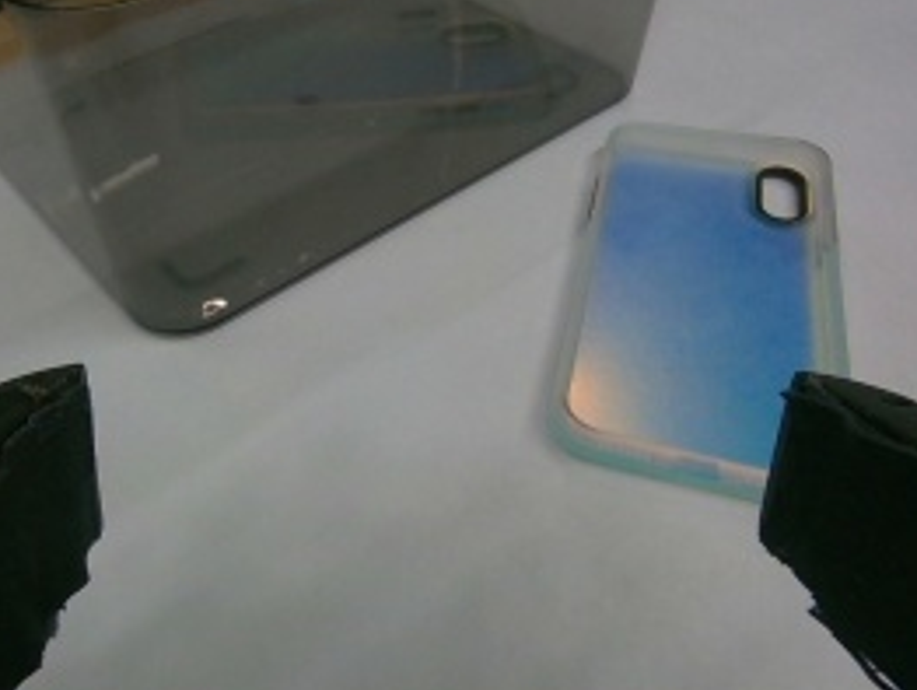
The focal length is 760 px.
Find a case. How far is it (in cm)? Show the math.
Location: (705, 302)
Edge pixels: (570, 280), (845, 335)
Span in pixels = √((845 - 570)² + (335 - 280)²) = 280 px
True span ≈ 8.0 cm
Depth = focal length · true span / span in pixels = 760 · 8.0 / 280 = 21.7 cm
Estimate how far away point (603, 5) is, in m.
0.256
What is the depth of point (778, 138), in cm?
28.3
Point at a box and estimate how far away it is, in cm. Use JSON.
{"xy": [320, 99], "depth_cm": 20.2}
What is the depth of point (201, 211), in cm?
20.2
